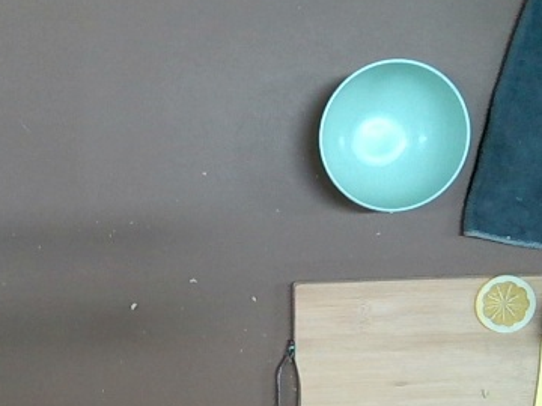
1. teleop here, will the lemon slice @ (508,298) fit between the pads at 10 cm open? Answer yes or no.
Yes
2. The cutting board @ (407,384) is how far from the camera? Give it in cm.
It's 58.8 cm away.
3. What's the distance between the cutting board @ (407,384) and the lemon slice @ (508,298)? Give it in cm.
approx 13.0 cm
